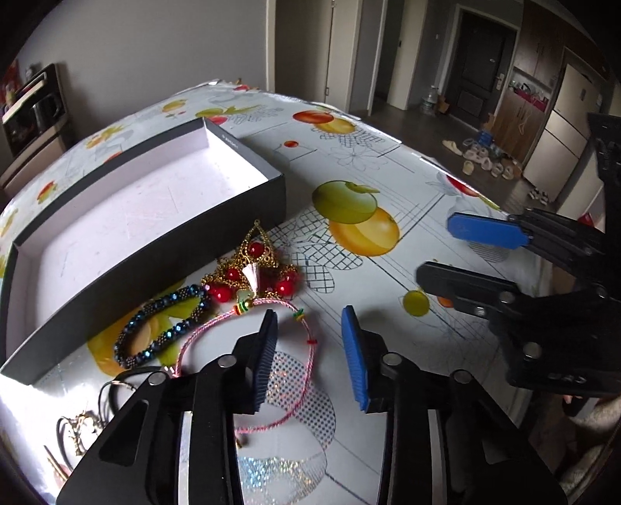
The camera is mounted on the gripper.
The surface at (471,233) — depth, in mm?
It's roughly 134 millimetres from the lens.
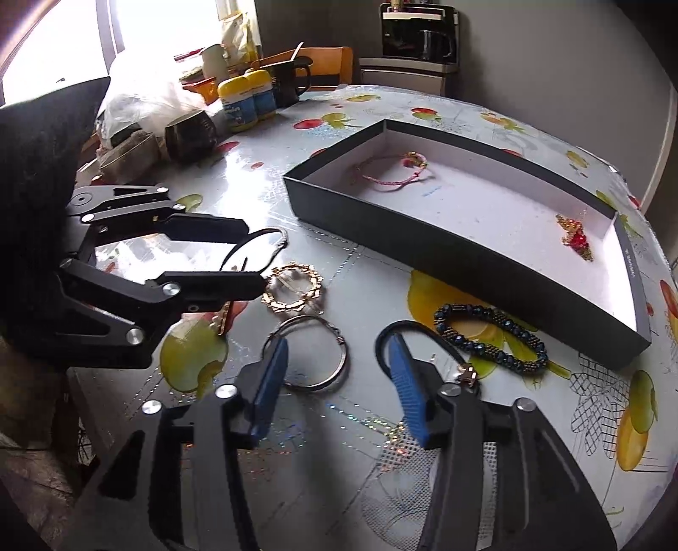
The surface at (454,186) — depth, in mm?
It's roughly 226 millimetres from the lens.
